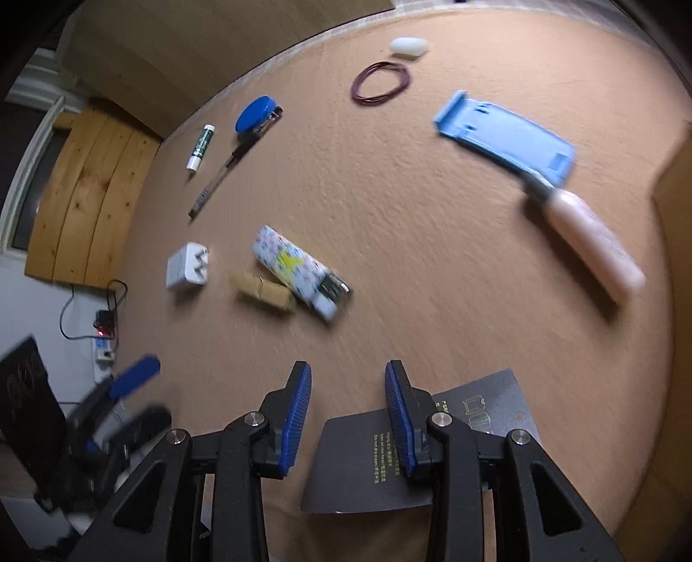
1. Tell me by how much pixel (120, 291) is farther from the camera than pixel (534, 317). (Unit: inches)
11.8
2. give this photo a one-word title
tabletop
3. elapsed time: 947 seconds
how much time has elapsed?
947 seconds have elapsed.
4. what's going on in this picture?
a black robot gripper with blue pads reaches over a brown tabletop scattered with small items like a lighter, a clothespin, a pen and a dark printed card.
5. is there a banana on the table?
no, there isn't
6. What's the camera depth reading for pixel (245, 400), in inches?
6.9
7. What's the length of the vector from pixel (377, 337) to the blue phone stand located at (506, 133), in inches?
5.2
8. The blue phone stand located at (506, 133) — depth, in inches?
4.1
